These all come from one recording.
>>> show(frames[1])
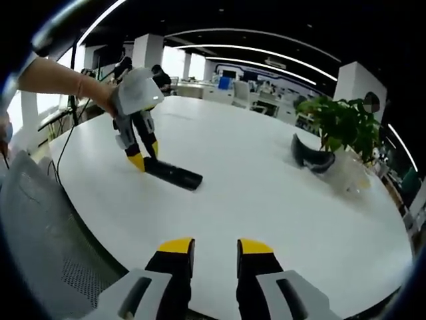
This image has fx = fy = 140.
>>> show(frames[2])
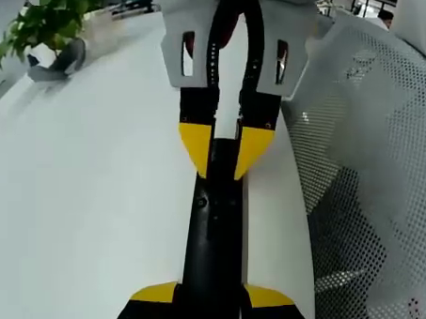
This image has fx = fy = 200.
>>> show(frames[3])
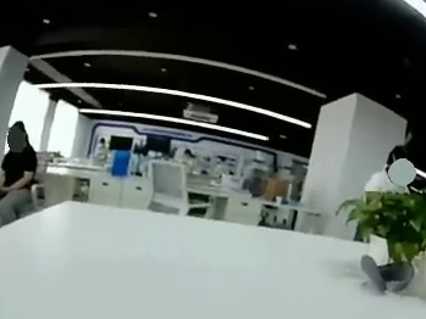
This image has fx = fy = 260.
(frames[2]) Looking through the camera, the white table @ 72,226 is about 14.3 cm away.
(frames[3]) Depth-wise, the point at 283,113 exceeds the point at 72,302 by 416.4 cm.
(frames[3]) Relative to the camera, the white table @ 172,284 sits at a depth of 44.3 cm.
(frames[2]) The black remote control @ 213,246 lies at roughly 12.3 cm from the camera.
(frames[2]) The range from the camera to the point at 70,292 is 10.4 cm.
